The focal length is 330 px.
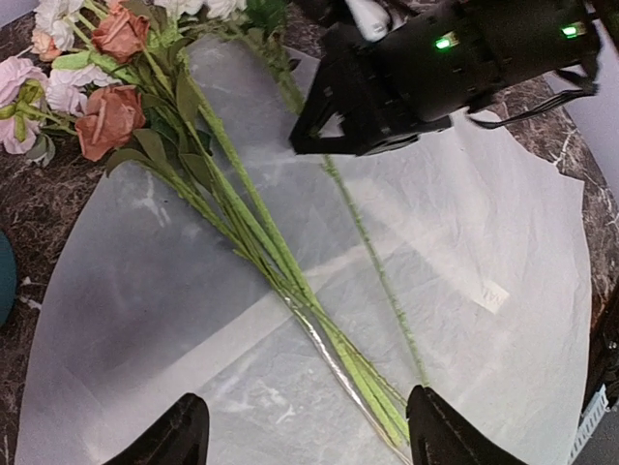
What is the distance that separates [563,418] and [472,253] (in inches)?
9.72

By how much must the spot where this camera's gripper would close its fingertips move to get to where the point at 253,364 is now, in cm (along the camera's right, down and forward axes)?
(-3.6, 3.8, 12.8)

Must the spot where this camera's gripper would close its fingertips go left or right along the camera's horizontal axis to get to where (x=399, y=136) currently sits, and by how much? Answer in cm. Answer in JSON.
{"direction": "right", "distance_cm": 4.8}

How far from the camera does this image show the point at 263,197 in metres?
0.256

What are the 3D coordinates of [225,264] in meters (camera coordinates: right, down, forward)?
(-0.054, 0.022, 0.235)

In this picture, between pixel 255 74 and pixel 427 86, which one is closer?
pixel 427 86

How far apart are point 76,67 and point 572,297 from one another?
55.4 centimetres

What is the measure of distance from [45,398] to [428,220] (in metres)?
0.352

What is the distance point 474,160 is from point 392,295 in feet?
0.600

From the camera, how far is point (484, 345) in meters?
0.263

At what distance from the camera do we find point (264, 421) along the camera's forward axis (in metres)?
0.210

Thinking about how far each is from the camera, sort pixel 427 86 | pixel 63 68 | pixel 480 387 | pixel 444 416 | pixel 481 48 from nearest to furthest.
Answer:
1. pixel 444 416
2. pixel 481 48
3. pixel 427 86
4. pixel 63 68
5. pixel 480 387

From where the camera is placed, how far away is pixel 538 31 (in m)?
0.099

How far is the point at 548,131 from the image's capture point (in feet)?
1.251

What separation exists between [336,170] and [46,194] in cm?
24.7

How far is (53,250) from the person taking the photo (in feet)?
0.680

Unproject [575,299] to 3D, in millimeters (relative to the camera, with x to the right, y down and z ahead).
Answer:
(341, 82, 307)

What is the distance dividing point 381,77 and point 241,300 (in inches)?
6.73

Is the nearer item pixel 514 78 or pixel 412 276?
pixel 514 78

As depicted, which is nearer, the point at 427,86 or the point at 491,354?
the point at 427,86

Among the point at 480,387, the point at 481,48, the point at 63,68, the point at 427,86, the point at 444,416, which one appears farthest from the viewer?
the point at 480,387

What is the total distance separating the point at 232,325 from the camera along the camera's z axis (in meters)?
0.225

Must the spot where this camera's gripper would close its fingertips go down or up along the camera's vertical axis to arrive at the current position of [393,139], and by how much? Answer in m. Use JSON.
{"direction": "up", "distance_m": 0.103}

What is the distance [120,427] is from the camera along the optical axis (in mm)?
185

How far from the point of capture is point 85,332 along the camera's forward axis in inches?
7.81

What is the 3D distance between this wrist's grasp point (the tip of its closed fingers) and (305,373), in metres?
0.142

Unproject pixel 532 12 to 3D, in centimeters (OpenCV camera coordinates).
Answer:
(9.9, -9.5, 9.6)
